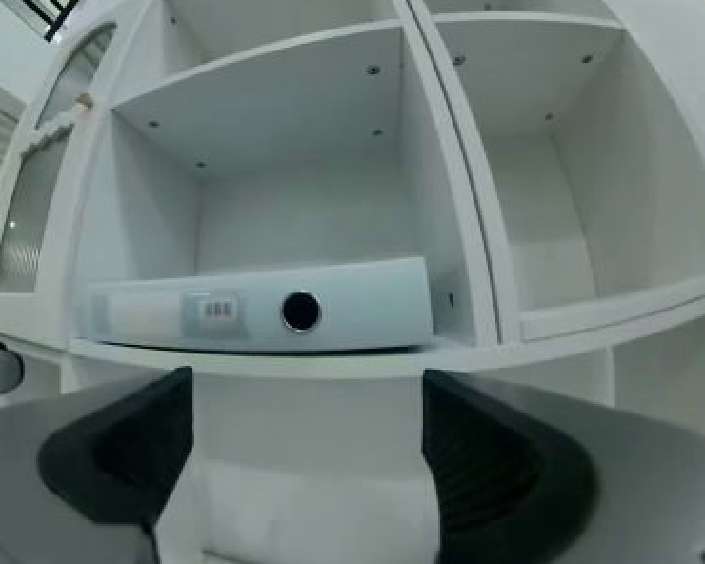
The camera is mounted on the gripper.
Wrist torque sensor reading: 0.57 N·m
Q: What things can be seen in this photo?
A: White shelves, a binder, a cabinet door, gripper fingers
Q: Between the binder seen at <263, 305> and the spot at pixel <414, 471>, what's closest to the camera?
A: binder seen at <263, 305>
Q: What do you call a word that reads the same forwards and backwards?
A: A palindrome
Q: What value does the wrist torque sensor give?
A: The wrist torque sensor reads 0.57 N·m.
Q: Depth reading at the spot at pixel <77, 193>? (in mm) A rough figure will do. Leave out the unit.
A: 230
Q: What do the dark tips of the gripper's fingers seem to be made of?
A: They seem to be made of black rubber or soft plastic.
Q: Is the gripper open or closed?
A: It is open
